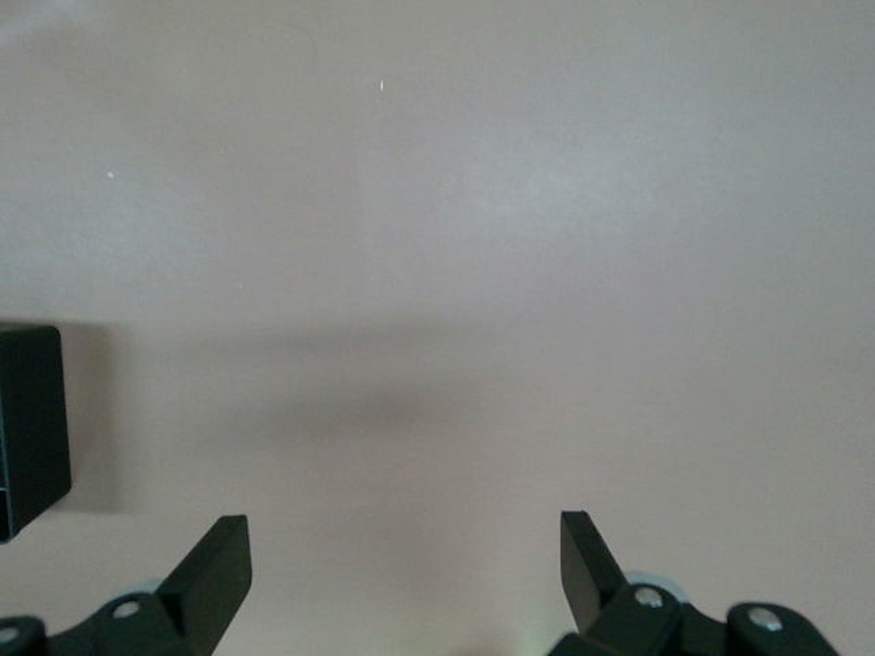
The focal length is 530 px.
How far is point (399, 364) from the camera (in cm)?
63.7
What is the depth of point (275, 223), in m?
0.62
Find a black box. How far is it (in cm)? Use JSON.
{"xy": [34, 447], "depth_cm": 60.0}
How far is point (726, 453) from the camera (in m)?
0.63
